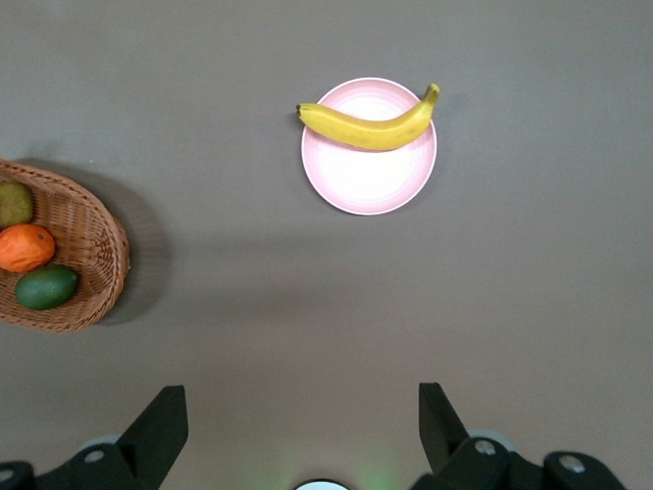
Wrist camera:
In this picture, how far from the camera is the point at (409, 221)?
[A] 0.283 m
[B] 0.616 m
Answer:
B
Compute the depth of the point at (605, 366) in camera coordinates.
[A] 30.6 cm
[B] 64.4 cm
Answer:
B
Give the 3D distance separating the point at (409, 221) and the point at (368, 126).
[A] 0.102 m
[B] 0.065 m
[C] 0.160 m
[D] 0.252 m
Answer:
C
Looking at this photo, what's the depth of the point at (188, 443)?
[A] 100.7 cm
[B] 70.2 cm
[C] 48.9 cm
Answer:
B
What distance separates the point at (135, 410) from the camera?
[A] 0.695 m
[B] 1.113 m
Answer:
A
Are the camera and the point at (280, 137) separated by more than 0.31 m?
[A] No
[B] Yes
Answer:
B
